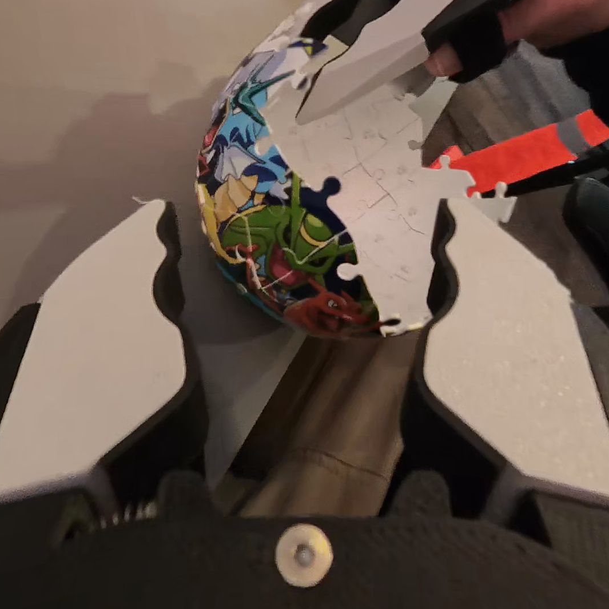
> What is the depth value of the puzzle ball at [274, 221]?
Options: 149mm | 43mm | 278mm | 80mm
149mm
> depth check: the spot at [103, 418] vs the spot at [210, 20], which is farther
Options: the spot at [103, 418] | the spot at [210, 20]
the spot at [210, 20]
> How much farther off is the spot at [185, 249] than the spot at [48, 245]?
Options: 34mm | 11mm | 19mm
34mm
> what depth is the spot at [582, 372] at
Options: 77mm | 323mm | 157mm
77mm
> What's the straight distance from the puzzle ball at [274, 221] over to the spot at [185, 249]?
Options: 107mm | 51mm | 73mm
73mm
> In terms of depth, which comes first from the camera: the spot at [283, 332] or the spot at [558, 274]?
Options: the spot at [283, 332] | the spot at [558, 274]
the spot at [283, 332]
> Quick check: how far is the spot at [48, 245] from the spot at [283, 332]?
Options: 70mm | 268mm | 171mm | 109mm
109mm
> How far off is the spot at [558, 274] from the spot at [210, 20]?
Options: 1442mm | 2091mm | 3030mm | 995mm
2091mm
